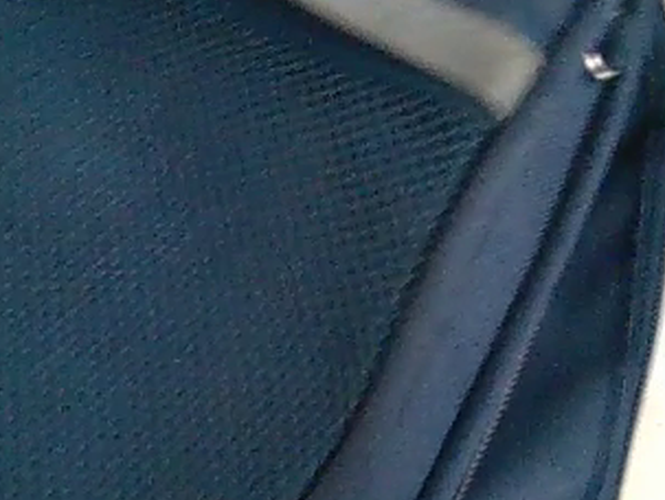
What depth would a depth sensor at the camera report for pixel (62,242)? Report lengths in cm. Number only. 13
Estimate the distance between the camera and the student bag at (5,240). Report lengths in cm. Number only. 13
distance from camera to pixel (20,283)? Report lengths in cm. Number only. 13
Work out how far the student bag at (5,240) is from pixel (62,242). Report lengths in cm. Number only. 1
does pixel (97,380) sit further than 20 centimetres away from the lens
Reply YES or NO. NO.
